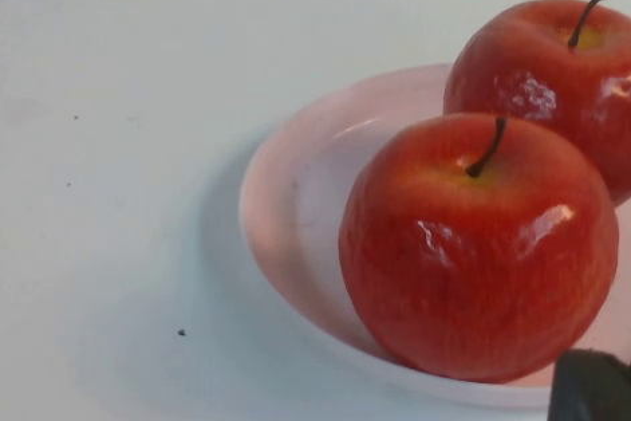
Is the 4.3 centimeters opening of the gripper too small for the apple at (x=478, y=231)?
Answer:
yes
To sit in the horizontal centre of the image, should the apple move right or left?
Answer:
left
